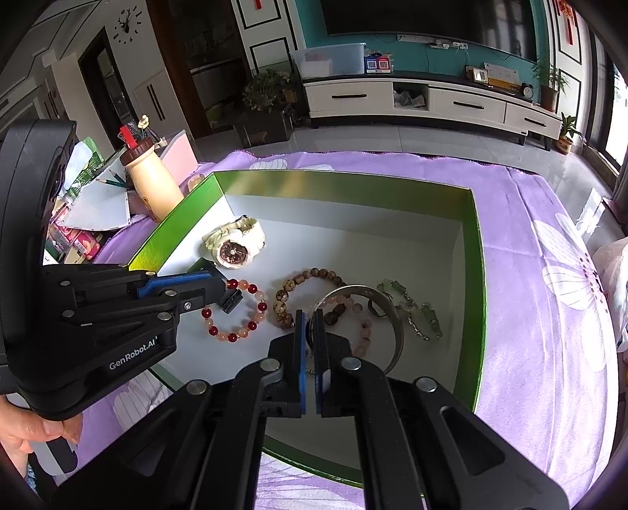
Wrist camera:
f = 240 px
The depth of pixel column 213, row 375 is 17.5 cm.
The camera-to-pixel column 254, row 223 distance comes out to 25.8 cm.
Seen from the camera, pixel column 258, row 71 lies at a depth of 154.6 cm.
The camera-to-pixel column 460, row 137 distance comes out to 126.8 cm.
